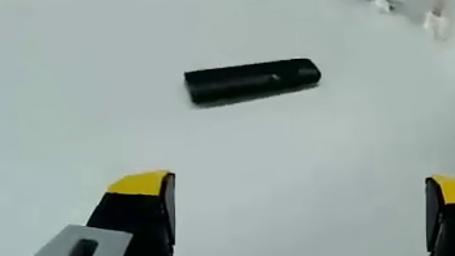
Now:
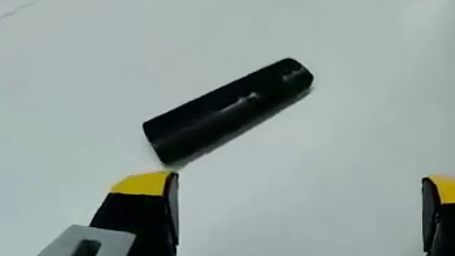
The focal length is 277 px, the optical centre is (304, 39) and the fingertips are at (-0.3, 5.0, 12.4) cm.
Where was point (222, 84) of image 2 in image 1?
[251, 63]
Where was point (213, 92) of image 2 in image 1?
[242, 66]
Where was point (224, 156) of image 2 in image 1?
[239, 113]
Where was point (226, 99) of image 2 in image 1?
[251, 73]
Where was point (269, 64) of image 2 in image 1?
[290, 59]
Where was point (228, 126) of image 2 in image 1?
[247, 90]
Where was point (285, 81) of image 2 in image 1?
[300, 73]
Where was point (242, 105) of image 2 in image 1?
[263, 80]
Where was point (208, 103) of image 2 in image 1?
[236, 72]
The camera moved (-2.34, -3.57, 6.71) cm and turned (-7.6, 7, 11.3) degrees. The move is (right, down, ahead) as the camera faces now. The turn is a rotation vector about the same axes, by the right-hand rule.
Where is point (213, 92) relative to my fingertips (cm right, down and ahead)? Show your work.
Match in image 1: (242, 66)
Lens distortion: small
Without the rotation = (242, 66) rotated by (7.6, -7, -11.3) degrees = (209, 45)
Disparity in y = 45 - 92 = -47 px
Pixels from centre = 45 - 39 = 6 px
Depth = (focal length * move down - pixels from centre * move ahead) / disparity = (277 * (-3.57) - 6 * 6.71) / (-47) = (-988.89 - 40.26) / (-47) = -1029.15 / (-47) = 21.9 cm
Right of the camera ~ -7.5 cm
Down from the camera ~ 4.4 cm
Offset = (right, down, depth) - fingertips = (-7.5, 4.4, 21.9) - (-0.3, 5.0, 12.4) = (-7.2, -0.6, 9.5) cm
Between the fingers? no
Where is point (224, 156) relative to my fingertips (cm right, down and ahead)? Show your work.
Match in image 1: (239, 113)
Lens distortion: too large to triangulate
Depth by eye ~ 18.2 cm
Right of the camera ~ -5.8 cm
Down from the camera ~ 8.4 cm
Offset = (right, down, depth) - fingertips = (-5.8, 8.4, 18.2) - (-0.3, 5.0, 12.4) = (-5.5, 3.4, 5.8) cm
Between the fingers? no
